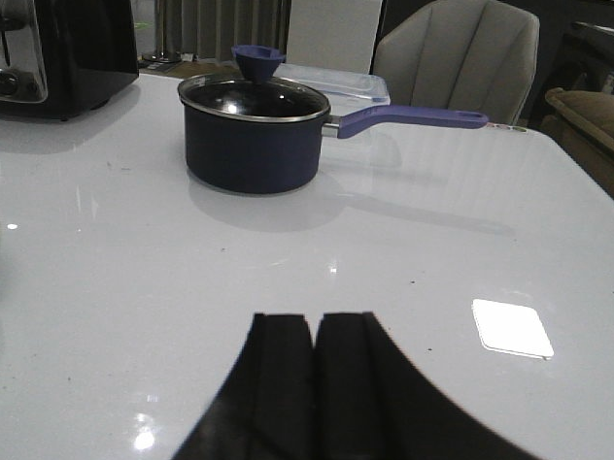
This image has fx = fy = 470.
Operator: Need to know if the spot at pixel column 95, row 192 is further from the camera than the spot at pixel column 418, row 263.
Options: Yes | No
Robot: Yes
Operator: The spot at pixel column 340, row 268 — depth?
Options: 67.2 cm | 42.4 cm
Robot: 42.4 cm
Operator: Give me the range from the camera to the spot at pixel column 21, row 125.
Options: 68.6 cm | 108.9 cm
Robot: 68.6 cm
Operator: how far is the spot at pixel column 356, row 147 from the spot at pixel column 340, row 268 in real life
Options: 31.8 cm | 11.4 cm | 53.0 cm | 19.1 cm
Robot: 31.8 cm
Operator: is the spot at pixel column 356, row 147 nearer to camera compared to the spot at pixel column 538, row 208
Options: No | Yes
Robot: No
